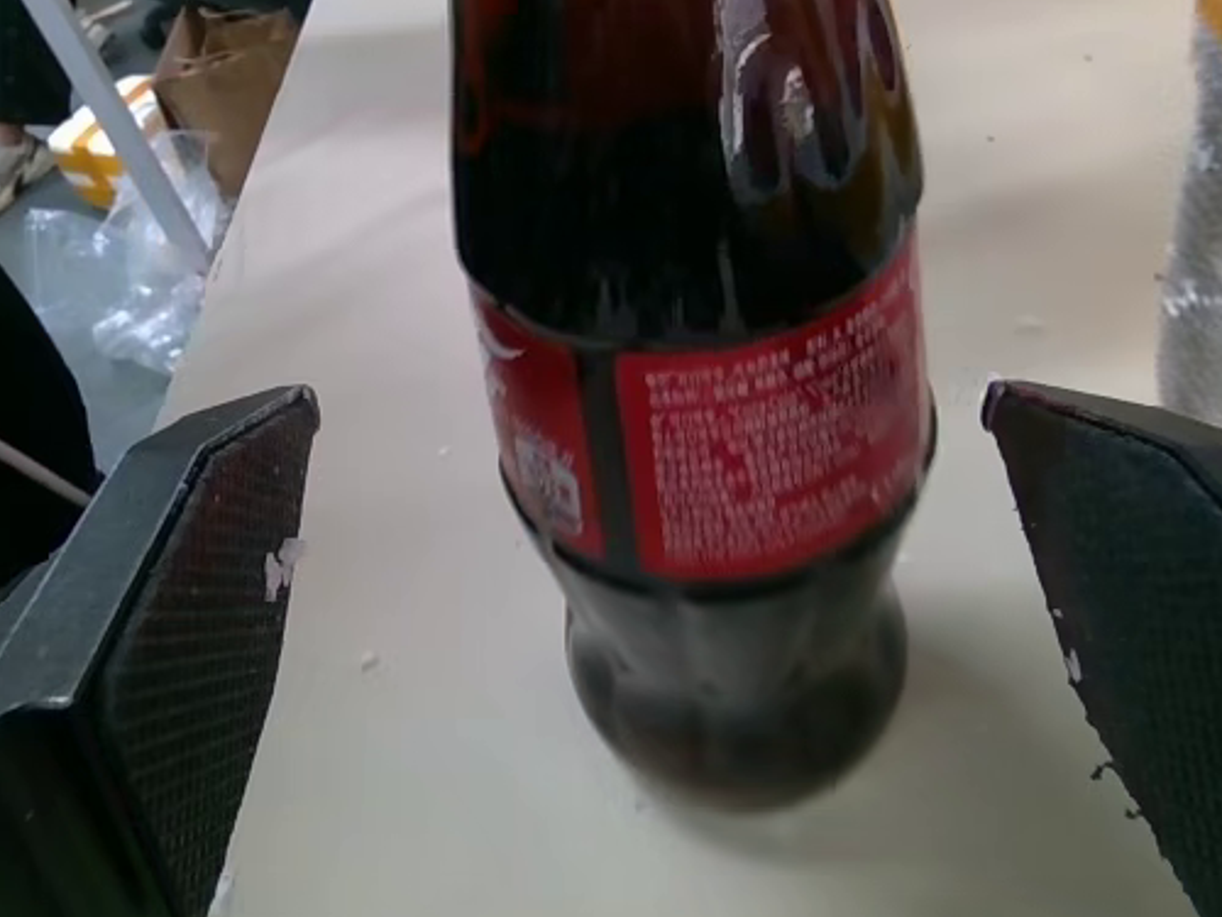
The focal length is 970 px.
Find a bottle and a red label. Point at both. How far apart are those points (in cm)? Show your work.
Bottle: at (690, 147), depth ≈ 8.7 cm
Red label: at (775, 446), depth ≈ 9.9 cm
Offset across the image ≈ 3.0 cm
Depth offset = 9.9 - 8.7 = 1.2 cm
Distance = √(offset across the image² + depth offset²) = √(3.0² + 1.2²) = 3.2 cm
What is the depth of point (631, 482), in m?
0.103
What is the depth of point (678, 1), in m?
0.083
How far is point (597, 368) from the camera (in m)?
0.097
